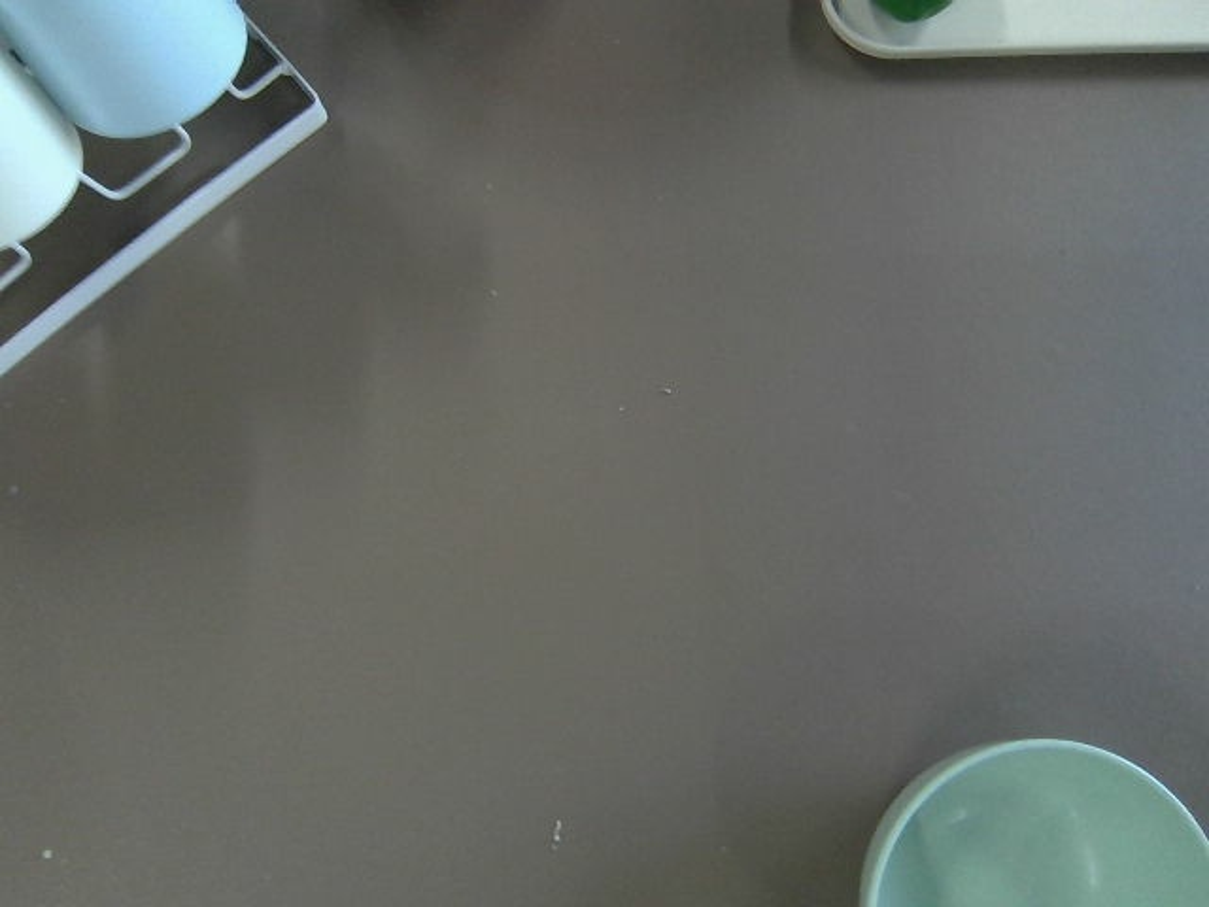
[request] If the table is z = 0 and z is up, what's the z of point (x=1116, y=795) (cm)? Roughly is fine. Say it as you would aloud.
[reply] three centimetres
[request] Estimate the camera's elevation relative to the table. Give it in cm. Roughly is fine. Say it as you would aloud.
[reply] thirty-eight centimetres
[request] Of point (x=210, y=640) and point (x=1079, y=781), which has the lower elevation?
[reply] point (x=210, y=640)
